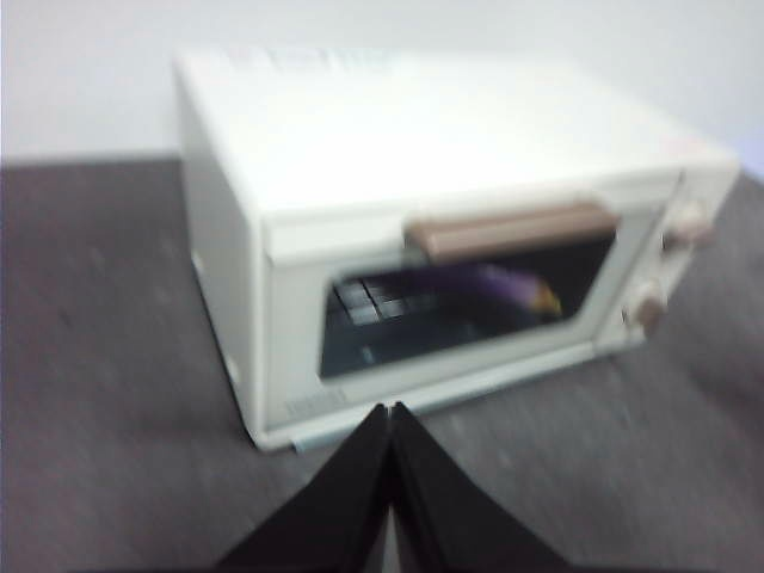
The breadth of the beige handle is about twenty-one millimetres.
